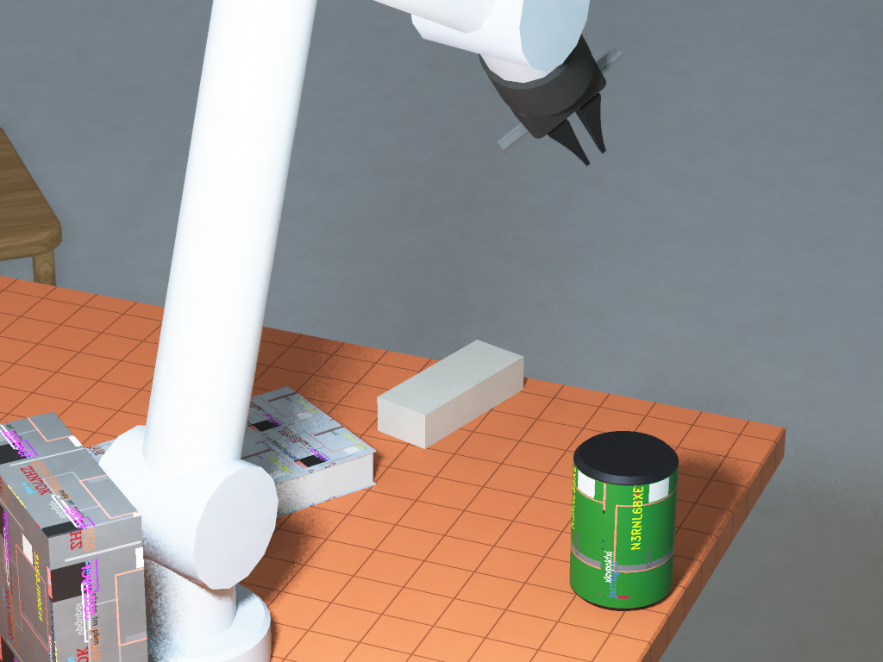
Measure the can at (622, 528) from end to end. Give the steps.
Actual size ≈ 12.7 cm
Opposite edges: (620, 610), (626, 431)
Size in the image = √((626 - 620)² + (610 - 431)²) = 179 px
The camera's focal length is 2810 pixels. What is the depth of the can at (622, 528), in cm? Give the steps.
Depth = focal length · actual size / size in the image = 2810 · 12.7 / 179 = 199.4 cm
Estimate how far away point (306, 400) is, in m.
2.211
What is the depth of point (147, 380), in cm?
230.3
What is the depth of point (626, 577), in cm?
197.7
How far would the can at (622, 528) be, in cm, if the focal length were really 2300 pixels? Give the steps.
Depth = focal length · actual size / size in the image = 2300 · 12.7 / 179 = 163.2 cm
